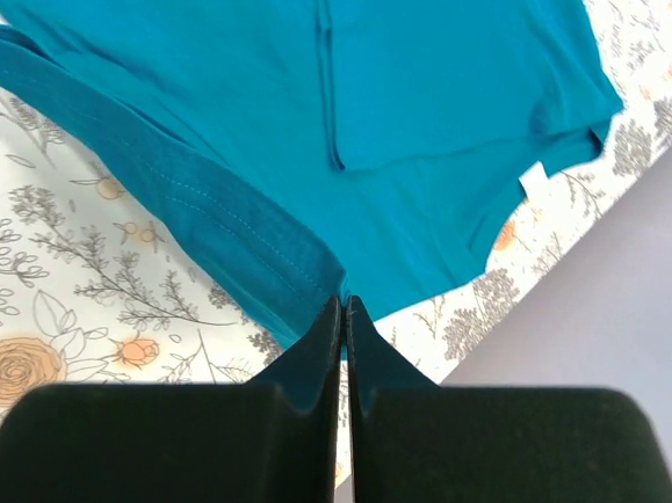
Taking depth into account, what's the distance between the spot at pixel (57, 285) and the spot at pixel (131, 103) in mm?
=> ~97mm
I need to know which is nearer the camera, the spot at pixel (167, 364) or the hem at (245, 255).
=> the hem at (245, 255)
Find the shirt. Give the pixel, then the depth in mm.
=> (441, 138), 306mm
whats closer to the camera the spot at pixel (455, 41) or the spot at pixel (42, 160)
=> the spot at pixel (42, 160)
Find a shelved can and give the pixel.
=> I can't tell, because I don't see any shelved can.
